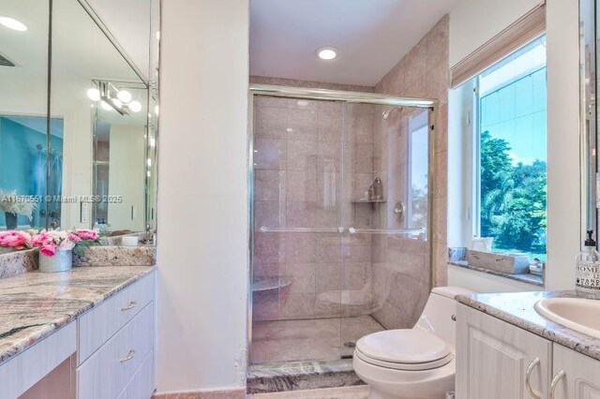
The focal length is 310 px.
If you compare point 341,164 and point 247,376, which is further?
point 341,164

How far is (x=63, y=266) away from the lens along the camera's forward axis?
1.44m

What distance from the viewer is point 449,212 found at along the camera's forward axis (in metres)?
2.04

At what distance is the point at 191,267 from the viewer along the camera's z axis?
5.67 ft

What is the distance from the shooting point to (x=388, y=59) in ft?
8.94

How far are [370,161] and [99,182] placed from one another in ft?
7.08

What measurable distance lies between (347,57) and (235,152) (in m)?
1.56

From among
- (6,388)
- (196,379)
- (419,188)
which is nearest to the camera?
(6,388)

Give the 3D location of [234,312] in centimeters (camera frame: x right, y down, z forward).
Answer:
(-37, 65, 176)

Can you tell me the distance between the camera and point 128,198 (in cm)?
174

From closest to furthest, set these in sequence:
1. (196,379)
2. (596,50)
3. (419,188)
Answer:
(596,50), (196,379), (419,188)

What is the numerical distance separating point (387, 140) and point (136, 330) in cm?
236

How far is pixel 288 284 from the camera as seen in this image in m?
2.97

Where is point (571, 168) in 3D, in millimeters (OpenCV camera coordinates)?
(1095, -127, 1242)

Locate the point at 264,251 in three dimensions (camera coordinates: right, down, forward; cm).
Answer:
(-33, 49, 289)

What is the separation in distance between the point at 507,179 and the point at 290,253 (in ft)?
6.16

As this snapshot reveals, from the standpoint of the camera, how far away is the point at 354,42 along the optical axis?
2457 millimetres

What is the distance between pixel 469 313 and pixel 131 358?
1367 mm

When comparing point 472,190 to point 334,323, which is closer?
point 472,190

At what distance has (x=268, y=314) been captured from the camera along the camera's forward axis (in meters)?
2.85

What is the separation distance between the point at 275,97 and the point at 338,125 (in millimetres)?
725

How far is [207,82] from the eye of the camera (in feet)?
5.78

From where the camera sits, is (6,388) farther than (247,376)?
No
